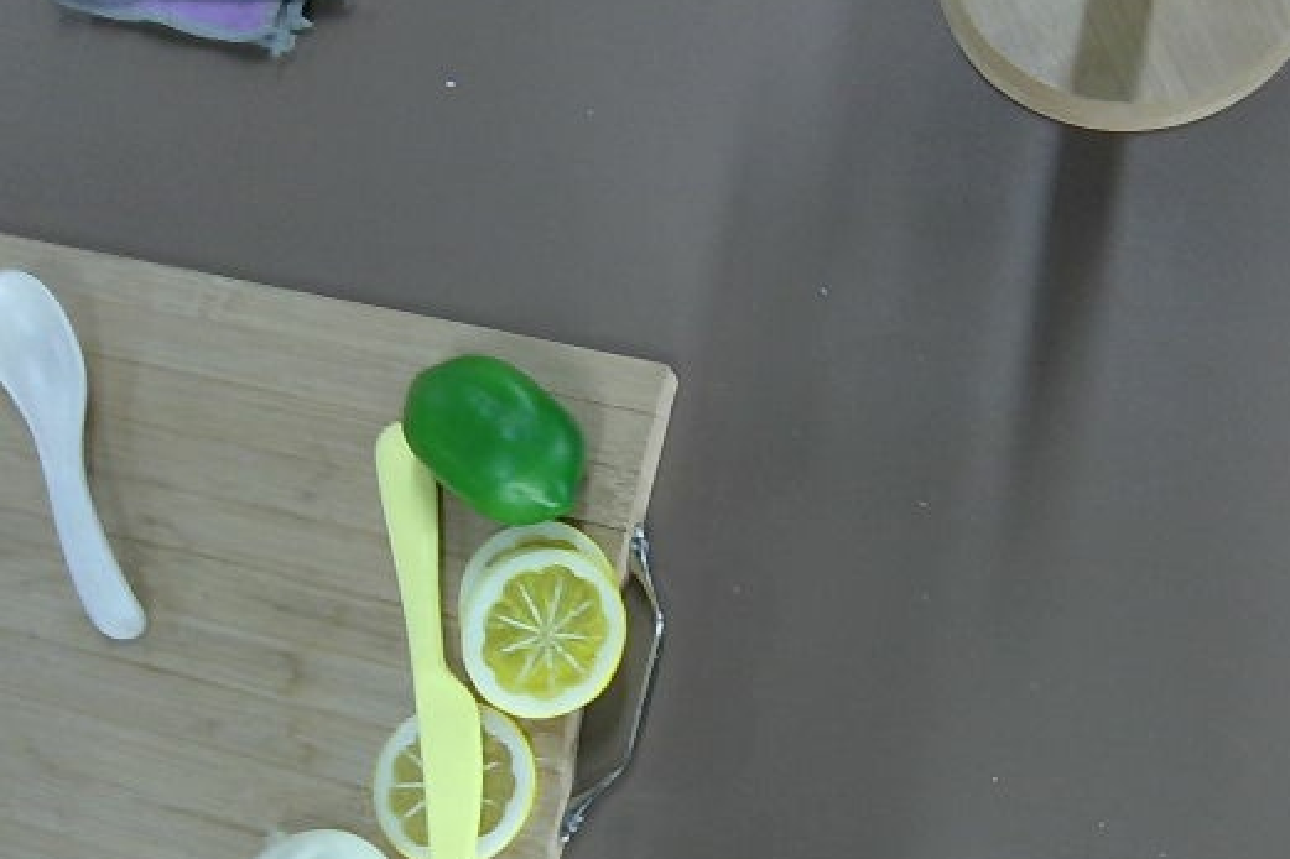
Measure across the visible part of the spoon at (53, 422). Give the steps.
Real size ~ 14.4 cm
Opposite edges: (17, 270), (104, 631)
Size in the image = sqrt((104 - 17)**2 + (631 - 270)**2) = 371 px
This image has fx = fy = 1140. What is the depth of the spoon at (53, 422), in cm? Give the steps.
Depth = focal length * real size / size in the image = 1140 * 14.4 / 371 = 44.2 cm
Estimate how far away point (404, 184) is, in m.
0.467
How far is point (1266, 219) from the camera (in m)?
0.427
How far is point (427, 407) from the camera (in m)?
0.387
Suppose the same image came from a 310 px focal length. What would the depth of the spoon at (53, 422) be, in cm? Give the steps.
Depth = focal length * real size / size in the image = 310 * 14.4 / 371 = 12.0 cm
